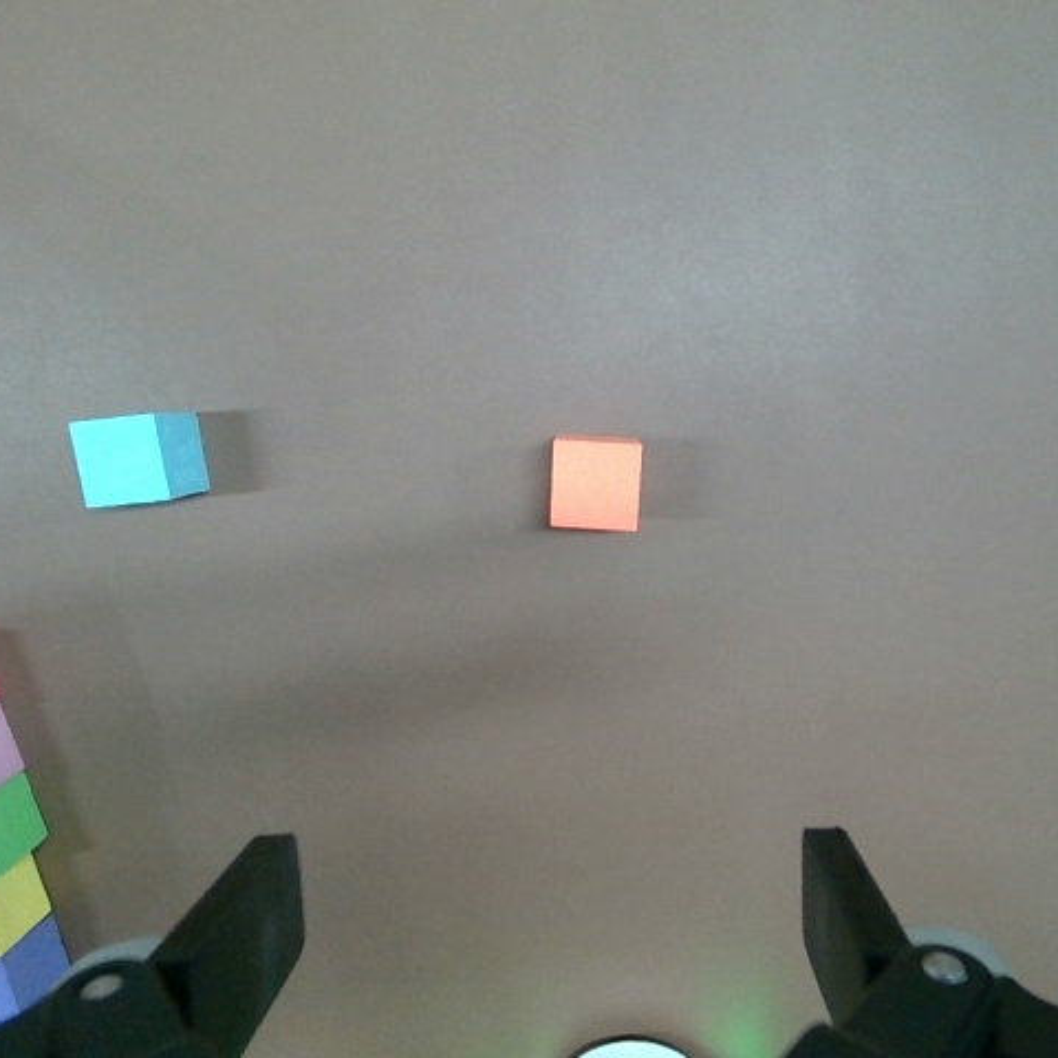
(1) For grasp planning: is the width of the orange block located at x=594, y=468 more than 24 mm? Yes or no?
Solution: Yes.
(2) The orange block located at x=594, y=468 is fixed in place; which horizontal direction should the light blue block located at x=133, y=457 be shifted to reach it?
Solution: Right.
